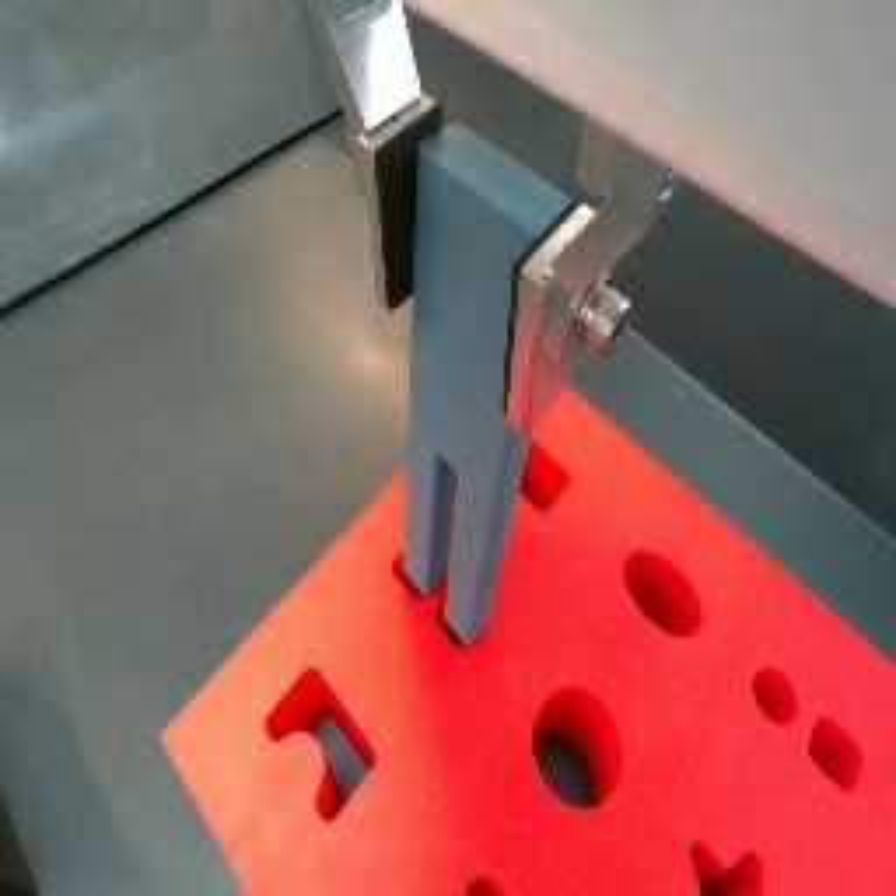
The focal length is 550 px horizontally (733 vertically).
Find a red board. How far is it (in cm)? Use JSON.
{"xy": [733, 733], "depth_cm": 21.8}
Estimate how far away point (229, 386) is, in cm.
36.0
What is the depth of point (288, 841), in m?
0.196
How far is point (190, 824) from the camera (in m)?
0.242
